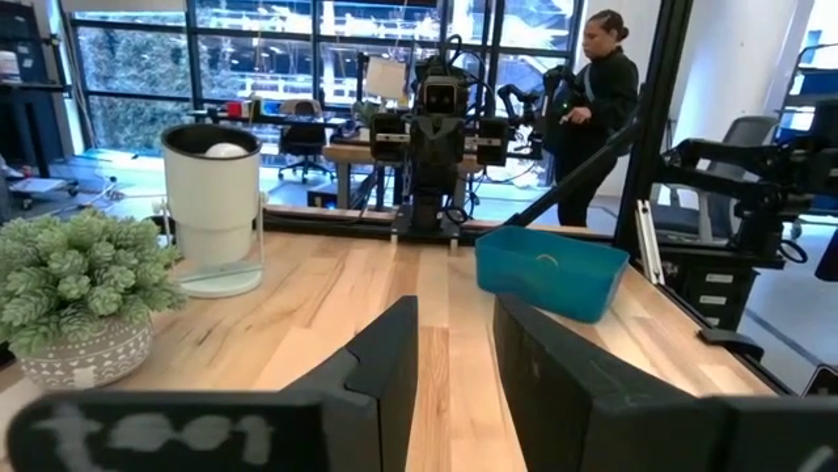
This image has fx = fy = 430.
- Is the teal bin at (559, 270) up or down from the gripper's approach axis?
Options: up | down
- down
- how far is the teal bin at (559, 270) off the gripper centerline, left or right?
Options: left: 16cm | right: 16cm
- right: 16cm
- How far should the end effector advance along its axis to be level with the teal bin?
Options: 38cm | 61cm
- 38cm
